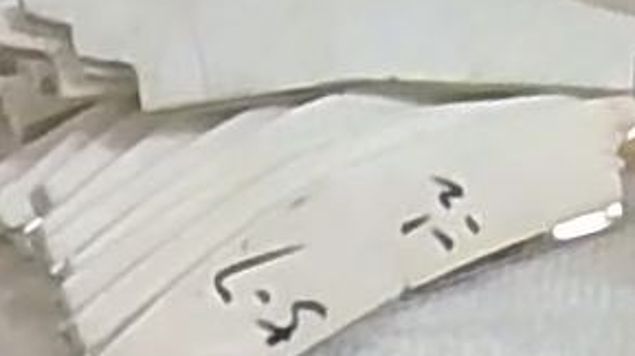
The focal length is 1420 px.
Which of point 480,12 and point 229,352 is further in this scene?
point 480,12

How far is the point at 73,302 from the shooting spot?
1.112 ft

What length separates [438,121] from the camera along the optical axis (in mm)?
372

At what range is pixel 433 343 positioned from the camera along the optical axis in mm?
351

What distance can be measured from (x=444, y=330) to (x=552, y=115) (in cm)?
6.7

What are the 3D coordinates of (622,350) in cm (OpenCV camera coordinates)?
(7.5, 4.2, 34.7)

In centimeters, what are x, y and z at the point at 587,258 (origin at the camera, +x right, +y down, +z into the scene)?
(7.1, 2.1, 37.1)

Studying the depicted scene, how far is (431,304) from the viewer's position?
0.36 m

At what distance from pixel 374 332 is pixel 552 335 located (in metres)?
0.04

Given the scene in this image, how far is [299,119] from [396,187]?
3.4cm

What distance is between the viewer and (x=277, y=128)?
37.0cm

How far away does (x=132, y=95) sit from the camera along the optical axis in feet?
1.27

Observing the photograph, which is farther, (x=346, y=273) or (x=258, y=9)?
(x=258, y=9)

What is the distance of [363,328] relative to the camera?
35.3cm

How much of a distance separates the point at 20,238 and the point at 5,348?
0.03 metres

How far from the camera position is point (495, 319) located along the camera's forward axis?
0.36 m

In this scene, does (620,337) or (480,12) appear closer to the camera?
(620,337)

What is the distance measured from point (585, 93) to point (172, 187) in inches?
4.46

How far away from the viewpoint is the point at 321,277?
0.34 meters

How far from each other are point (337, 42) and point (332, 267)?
6.8 cm

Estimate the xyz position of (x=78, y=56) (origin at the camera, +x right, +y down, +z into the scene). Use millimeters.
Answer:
(-63, -32, 377)
